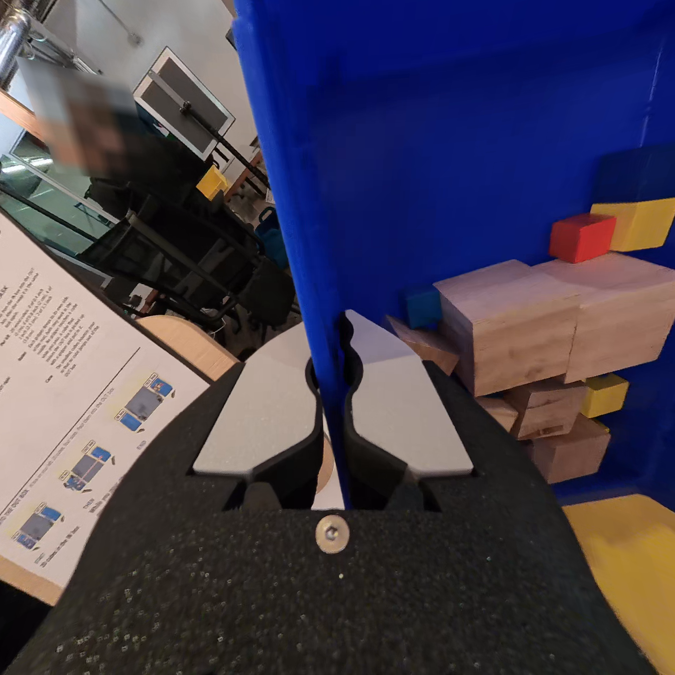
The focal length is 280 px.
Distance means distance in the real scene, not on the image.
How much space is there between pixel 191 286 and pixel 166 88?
81.7cm

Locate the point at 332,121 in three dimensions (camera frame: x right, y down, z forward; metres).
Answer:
(-0.003, -0.109, 0.143)

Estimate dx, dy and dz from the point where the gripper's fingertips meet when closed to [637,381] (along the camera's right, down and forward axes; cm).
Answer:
(19.1, 3.8, 3.6)

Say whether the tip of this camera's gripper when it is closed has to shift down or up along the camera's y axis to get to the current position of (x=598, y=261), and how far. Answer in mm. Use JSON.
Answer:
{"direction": "up", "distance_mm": 34}

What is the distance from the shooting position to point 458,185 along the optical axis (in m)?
0.16

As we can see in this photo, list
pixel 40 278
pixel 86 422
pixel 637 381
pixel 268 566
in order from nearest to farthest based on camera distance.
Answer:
pixel 268 566 → pixel 637 381 → pixel 40 278 → pixel 86 422

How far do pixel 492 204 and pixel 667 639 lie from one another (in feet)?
1.01

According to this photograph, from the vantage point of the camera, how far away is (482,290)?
0.505 ft

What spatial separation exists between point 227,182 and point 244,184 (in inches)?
116.96

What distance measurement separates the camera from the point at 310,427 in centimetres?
7.3

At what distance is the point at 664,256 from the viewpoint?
0.506ft

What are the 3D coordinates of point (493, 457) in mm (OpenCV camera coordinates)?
(36, 28, 66)

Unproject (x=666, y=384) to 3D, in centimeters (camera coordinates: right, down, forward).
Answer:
(19.2, 2.7, 16.6)

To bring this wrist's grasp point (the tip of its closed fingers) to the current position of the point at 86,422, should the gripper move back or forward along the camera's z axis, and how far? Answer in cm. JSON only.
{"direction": "forward", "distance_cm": 10.9}

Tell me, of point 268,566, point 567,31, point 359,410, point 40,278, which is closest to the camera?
point 268,566

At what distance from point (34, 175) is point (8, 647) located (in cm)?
574.3

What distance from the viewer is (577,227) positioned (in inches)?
6.17

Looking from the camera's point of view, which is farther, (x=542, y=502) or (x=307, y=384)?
(x=307, y=384)

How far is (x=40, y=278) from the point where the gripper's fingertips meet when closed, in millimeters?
253

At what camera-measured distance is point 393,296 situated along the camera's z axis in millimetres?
182

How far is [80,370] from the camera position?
0.793 ft

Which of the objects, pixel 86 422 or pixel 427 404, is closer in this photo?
pixel 427 404

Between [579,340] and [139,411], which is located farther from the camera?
[139,411]

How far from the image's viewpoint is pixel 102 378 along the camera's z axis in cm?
24.4

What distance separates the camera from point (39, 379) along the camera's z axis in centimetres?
24.3

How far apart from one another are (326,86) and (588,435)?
25.5cm

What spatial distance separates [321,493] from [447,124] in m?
0.42
